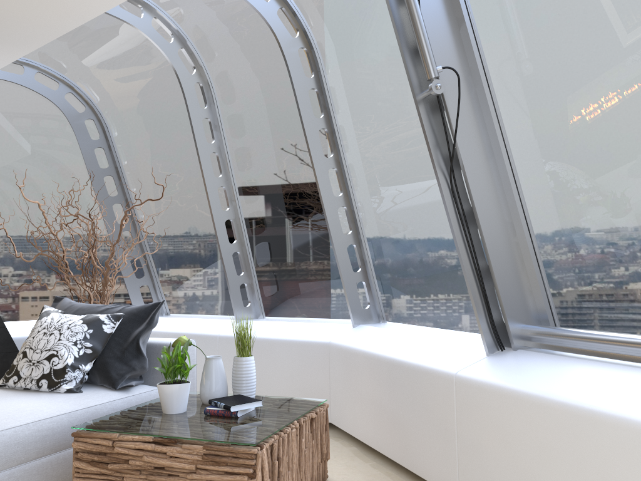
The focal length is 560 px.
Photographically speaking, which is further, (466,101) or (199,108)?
(199,108)

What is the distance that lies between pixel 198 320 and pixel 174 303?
0.67m

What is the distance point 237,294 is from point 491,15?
3.23m

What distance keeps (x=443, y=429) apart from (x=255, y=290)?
2708 mm

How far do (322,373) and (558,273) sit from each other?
2.02 metres

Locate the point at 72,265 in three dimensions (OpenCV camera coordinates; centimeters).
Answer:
(-245, 25, 550)

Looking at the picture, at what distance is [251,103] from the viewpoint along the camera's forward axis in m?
4.58

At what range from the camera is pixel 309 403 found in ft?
9.73

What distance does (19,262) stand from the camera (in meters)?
5.24

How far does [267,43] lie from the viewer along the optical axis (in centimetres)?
427

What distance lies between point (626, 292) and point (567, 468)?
76 centimetres

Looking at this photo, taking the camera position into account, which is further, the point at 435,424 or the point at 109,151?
the point at 109,151

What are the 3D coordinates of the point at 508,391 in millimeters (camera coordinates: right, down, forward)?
(765, 615, 2257)

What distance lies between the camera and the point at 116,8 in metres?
4.07

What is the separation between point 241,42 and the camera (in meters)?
4.38

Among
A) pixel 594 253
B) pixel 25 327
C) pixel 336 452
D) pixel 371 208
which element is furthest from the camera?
pixel 25 327

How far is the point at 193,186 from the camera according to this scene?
17.1 ft

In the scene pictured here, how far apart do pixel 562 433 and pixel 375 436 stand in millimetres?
1525

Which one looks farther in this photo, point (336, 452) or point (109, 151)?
point (109, 151)

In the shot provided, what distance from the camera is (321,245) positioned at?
454 cm

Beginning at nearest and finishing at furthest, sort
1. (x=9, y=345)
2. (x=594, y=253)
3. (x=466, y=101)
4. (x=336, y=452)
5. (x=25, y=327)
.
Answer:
(x=594, y=253) → (x=466, y=101) → (x=336, y=452) → (x=9, y=345) → (x=25, y=327)

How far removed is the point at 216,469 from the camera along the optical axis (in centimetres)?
229

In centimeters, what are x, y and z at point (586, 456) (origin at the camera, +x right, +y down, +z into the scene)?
(91, 74, 189)
